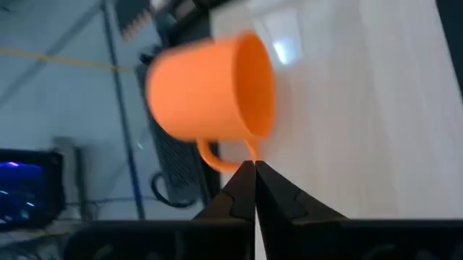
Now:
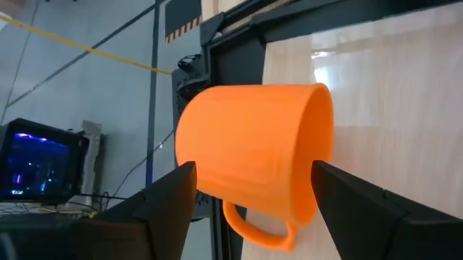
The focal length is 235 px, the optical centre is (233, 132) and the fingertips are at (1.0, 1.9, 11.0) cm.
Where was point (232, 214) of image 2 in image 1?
[209, 156]
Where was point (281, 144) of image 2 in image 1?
[226, 83]
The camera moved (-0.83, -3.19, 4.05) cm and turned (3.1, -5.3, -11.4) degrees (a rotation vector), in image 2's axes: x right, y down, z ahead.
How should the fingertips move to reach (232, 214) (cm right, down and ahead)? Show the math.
Same point in image 1: (209, 156)
Lens distortion: small
Without the rotation = (209, 156) rotated by (-3.1, 5.3, 11.4) degrees = (225, 166)
Parallax in y = 166 - 214 = -48 px
Pixels from centre = 166 - 132 = 34 px
Depth = (focal length * move down - pixels from centre * move ahead) / parallax = (235 * (-3.19) - 34 * 4.05) / (-48) = (-749.65 - 137.7) / (-48) = -887.35 / (-48) = 18.5 cm
Right of the camera = (x - centre x) * depth / focal length = (232 - 233) * 18.5 / 235 = -0.1 cm
Down from the camera = (y - centre y) * depth / focal length = (214 - 132) * 18.5 / 235 = 6.5 cm
From the fingertips = (right, down, depth) - fingertips = (-0.1, 6.5, 18.5) - (1.0, 1.9, 11.0) = (-1.1, 4.6, 7.5) cm
Would the fingertips close on that exact spot? no
